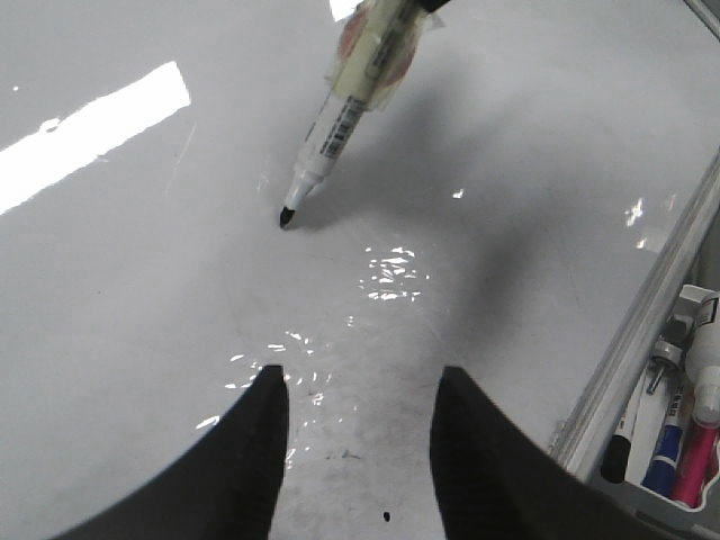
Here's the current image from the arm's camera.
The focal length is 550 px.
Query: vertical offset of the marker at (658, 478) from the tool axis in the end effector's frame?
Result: 21.1 cm down
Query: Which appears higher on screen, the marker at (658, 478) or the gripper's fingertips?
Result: the gripper's fingertips
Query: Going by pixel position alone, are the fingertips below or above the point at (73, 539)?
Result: above
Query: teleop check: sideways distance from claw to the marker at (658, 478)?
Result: 20.7 cm right
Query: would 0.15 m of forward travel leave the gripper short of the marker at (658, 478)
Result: yes
